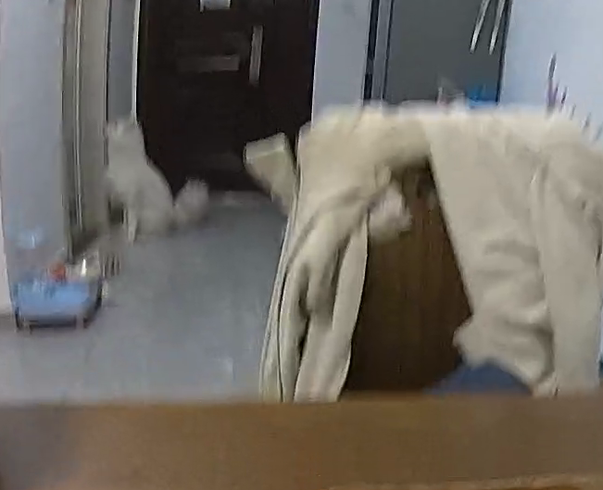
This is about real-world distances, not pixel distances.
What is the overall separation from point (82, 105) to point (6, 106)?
51.00 inches

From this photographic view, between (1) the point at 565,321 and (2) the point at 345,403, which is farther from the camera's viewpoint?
(1) the point at 565,321

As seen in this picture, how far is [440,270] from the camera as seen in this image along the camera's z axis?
1036 mm

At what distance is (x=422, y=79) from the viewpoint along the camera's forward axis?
9.346 feet

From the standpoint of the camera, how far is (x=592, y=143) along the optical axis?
1.004 meters

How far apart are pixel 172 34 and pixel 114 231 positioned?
4.494 feet

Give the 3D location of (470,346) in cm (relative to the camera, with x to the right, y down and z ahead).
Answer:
(25.5, 15.3, 102.0)

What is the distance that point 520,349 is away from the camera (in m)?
0.995

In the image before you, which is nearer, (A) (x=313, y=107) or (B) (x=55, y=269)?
(B) (x=55, y=269)

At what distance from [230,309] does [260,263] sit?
0.626m

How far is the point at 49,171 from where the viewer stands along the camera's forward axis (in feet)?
9.925

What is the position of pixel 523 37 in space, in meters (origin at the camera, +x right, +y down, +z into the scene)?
(0.828, -0.848, 2.566)

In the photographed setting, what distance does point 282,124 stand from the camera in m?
4.542

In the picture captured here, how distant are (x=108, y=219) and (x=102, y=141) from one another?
18.02 inches

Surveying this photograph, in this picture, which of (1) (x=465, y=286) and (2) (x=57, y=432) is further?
(1) (x=465, y=286)

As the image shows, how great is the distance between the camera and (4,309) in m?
2.557

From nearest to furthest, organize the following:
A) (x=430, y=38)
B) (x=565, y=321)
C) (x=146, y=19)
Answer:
1. (x=565, y=321)
2. (x=430, y=38)
3. (x=146, y=19)

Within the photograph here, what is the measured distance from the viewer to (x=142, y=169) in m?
3.821

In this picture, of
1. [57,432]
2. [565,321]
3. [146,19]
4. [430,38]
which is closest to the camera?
[57,432]

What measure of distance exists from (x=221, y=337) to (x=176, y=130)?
233.1 centimetres

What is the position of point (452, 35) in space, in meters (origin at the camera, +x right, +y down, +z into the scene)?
(0.590, -0.897, 2.789)

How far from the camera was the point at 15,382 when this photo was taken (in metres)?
2.183

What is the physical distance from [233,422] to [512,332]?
2.012 feet
